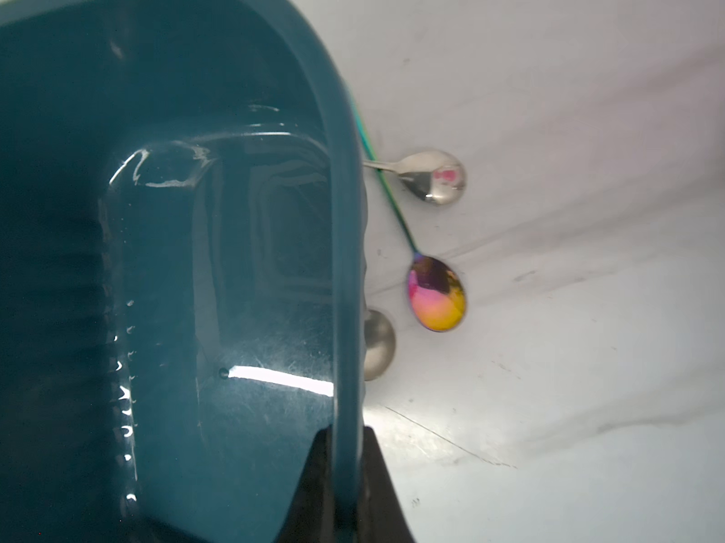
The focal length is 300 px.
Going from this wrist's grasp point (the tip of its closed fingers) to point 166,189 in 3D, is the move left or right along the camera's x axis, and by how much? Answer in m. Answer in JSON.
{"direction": "left", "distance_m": 0.086}

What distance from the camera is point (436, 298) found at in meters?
0.24

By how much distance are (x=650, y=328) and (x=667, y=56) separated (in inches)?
6.44

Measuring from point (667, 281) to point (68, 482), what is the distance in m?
0.35

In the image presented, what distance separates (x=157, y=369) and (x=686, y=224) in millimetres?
325

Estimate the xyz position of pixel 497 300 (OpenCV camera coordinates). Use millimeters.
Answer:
(98, 20, 229)

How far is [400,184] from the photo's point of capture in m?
0.24

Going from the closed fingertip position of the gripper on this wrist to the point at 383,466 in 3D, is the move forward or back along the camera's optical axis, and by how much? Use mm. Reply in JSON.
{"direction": "back", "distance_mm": 19}

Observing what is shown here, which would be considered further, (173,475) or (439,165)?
(439,165)

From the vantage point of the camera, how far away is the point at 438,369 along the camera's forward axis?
0.780ft

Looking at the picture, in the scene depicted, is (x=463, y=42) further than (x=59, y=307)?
Yes

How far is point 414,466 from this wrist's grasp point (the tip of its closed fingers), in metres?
0.18

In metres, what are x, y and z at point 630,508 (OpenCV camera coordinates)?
(0.176, 0.146, 0.212)

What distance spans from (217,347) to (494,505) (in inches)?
8.86

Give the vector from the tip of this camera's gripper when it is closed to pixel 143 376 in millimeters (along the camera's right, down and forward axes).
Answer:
(-111, 1, 59)

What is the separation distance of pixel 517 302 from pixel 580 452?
0.338 feet

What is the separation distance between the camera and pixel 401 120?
0.798ft

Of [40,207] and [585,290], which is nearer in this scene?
[40,207]

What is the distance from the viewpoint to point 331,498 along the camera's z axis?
0.07 metres

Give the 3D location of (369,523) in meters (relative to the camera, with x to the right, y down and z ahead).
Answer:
(0.001, 0.047, 0.061)

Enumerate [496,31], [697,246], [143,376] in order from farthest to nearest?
[496,31], [697,246], [143,376]

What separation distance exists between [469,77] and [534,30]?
5.0 centimetres

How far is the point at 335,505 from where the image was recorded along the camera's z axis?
66 mm

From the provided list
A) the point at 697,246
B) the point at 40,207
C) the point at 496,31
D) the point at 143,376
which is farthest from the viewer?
the point at 496,31

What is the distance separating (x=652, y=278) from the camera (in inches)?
8.22

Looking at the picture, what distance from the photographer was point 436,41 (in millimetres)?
237

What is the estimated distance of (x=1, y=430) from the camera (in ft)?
0.39
